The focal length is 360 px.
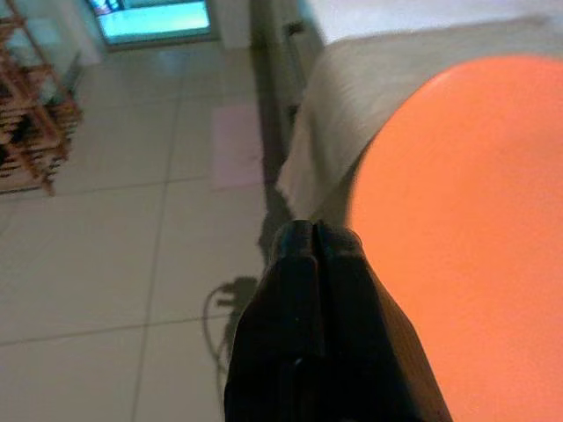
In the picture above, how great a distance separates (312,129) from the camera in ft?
0.87

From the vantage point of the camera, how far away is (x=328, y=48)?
0.876 ft

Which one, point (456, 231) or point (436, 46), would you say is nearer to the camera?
point (456, 231)

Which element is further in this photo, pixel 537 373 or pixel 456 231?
pixel 456 231

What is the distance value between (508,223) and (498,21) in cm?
22.0

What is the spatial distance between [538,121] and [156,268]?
0.94 m

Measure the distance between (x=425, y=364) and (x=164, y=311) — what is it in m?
0.91

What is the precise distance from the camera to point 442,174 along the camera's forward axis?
15.7 centimetres

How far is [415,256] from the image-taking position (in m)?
0.14

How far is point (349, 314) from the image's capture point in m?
0.06

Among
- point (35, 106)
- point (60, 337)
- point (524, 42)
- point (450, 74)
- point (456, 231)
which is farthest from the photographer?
point (35, 106)

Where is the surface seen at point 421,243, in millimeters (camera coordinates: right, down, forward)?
(56, 13, 143)

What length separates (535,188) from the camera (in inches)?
6.24

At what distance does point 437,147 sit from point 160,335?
2.772 feet

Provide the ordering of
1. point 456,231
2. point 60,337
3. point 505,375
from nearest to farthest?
point 505,375 → point 456,231 → point 60,337

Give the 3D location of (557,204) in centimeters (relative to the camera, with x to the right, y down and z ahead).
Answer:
(12.2, -0.3, 15.4)

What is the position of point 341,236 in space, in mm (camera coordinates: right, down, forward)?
(14, 6, 86)

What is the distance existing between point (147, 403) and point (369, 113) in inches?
31.86

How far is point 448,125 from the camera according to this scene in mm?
168

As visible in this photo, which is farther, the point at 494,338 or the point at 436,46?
the point at 436,46

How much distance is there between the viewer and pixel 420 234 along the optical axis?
0.14 meters

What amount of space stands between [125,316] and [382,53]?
0.87 m

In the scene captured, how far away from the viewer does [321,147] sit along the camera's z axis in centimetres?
24.9
